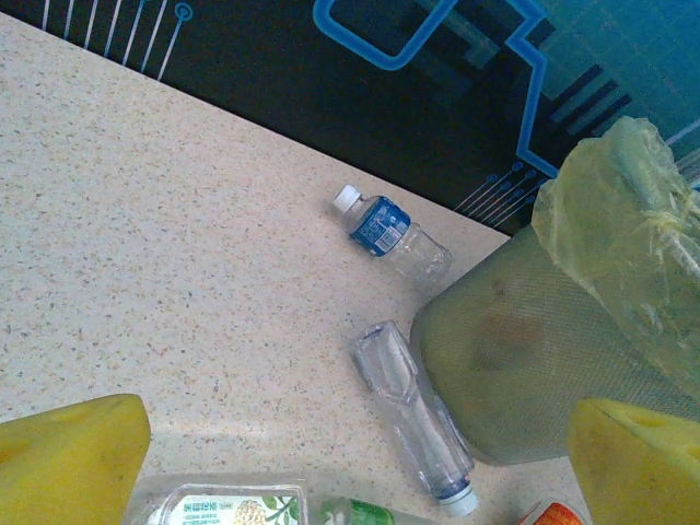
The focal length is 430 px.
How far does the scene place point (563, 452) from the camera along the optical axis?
0.413 meters

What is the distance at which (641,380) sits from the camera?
0.313 meters

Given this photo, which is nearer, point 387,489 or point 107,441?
point 107,441

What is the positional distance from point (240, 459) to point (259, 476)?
5.5 cm

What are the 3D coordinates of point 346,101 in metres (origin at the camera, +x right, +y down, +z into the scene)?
(-0.005, -0.206, 0.545)

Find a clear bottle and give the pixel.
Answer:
[413, 416]

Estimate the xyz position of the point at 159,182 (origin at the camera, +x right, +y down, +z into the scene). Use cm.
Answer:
(-18.4, -7.7, 40.8)

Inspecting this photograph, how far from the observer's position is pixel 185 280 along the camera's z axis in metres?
0.369

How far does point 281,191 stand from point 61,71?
0.243 meters

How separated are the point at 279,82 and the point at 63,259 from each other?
317 millimetres

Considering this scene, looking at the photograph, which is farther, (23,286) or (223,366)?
(223,366)

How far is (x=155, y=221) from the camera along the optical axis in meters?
0.383

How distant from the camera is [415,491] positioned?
1.283 feet

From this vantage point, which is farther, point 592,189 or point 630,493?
point 592,189

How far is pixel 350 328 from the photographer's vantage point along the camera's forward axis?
1.490 ft

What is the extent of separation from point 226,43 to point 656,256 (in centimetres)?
45.2

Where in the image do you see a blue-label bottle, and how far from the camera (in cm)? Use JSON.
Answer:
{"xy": [391, 230], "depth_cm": 50.1}

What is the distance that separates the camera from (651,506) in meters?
0.068

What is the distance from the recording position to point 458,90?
1.822ft
